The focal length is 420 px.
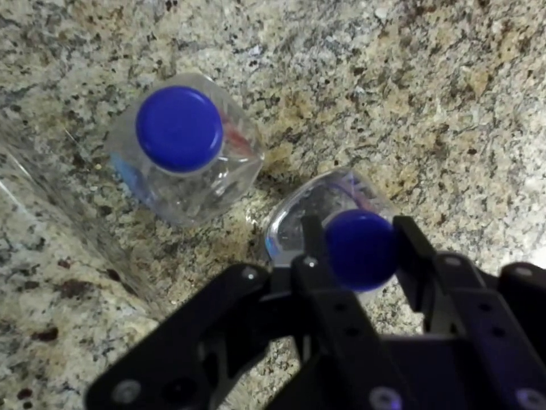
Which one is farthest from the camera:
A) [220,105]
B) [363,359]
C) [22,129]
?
[22,129]

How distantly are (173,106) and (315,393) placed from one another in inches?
4.09

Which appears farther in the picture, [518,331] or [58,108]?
[58,108]

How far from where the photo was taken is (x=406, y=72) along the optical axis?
13.69 inches

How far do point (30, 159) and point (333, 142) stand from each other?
217 mm

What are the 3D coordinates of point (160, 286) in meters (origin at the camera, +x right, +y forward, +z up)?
(-0.085, 0.319, -0.062)

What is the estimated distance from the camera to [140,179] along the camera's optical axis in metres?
0.18

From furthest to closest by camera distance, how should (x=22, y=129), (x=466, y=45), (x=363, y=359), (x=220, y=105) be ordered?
(x=466, y=45), (x=22, y=129), (x=220, y=105), (x=363, y=359)

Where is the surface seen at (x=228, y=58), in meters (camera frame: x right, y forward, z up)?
(-0.035, 0.328, 0.115)

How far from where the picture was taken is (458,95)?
354mm

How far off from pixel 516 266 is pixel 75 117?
0.30 meters

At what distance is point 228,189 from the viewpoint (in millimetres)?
204

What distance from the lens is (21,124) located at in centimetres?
30.7

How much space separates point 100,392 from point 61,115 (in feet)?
0.92

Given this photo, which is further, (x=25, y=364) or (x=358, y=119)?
(x=358, y=119)

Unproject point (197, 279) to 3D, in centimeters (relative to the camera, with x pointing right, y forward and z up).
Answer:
(-5.8, 32.3, -5.8)

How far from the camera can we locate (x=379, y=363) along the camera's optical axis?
77mm

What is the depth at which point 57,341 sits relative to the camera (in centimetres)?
20.0

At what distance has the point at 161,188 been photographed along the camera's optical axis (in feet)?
0.60

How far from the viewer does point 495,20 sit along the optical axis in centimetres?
35.9

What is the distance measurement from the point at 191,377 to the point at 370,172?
28.2cm

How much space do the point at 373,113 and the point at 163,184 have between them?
219 millimetres

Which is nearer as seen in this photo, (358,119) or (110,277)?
(110,277)
